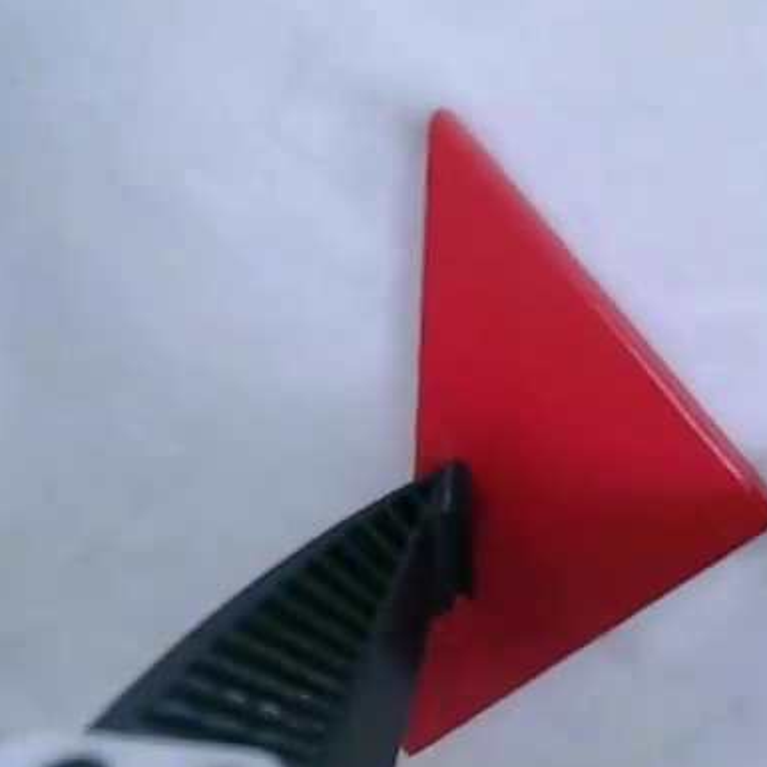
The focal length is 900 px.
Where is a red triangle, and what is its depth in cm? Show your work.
Position in the image: (612, 489)
Opposite edges: (417, 432), (729, 442)
Span in pixels = sqrt((729 - 417)**2 + (442 - 432)**2) = 312 px
Real span ~ 4.3 cm
Depth = focal length * real span / span in pixels = 900 * 4.3 / 312 = 12.4 cm
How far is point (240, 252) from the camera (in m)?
0.124
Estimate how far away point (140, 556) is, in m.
0.144
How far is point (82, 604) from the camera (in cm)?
14.9
